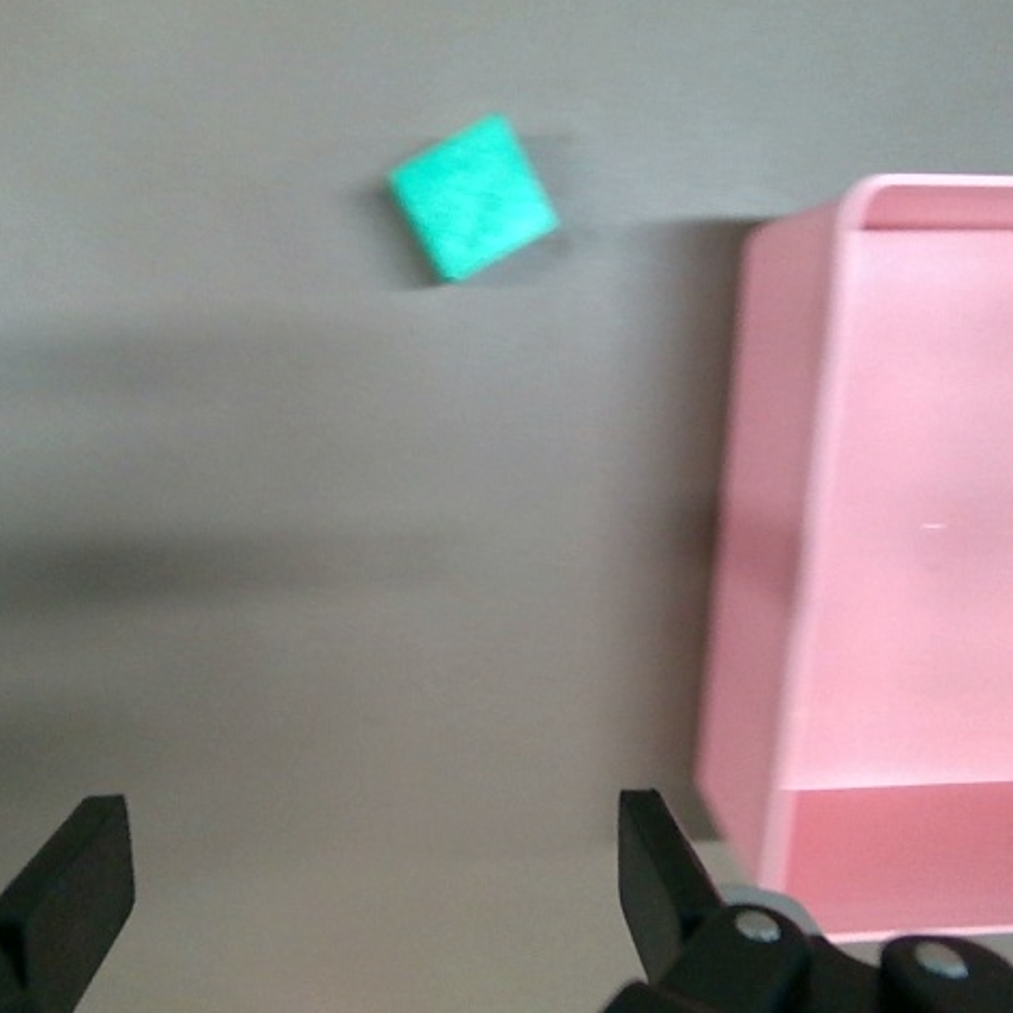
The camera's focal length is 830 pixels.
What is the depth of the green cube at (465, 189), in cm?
31.2
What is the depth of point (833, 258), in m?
0.29
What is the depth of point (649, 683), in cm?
43.7
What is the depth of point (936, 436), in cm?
41.2
